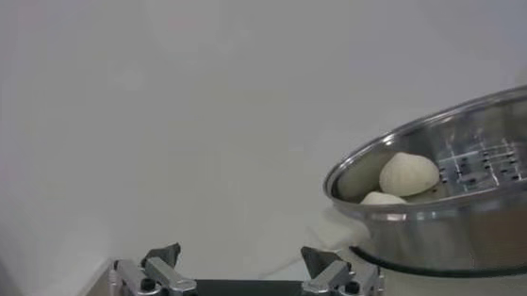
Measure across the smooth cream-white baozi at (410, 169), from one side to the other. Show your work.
True span ≈ 6.0 cm
Opposite edges: (406, 195), (413, 154)
Span in the image = sqrt((413 - 406)^2 + (195 - 154)^2) = 42 px
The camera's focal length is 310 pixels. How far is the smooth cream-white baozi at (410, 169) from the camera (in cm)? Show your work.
Depth = focal length * true span / span in the image = 310 * 6.0 / 42 = 44.3 cm
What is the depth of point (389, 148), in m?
0.470
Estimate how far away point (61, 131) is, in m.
0.643
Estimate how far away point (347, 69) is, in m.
0.641
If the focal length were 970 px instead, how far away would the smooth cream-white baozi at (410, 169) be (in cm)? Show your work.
Depth = focal length * true span / span in the image = 970 * 6.0 / 42 = 138.6 cm
